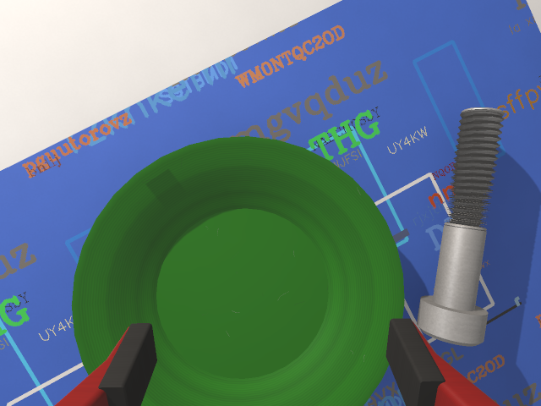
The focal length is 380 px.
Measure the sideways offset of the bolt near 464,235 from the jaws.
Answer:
9.3 cm to the right, roughly.
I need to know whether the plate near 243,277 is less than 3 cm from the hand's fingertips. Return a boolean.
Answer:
False
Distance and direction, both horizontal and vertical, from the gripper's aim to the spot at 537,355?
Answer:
The offset is 15.1 cm to the right and 4.9 cm down.
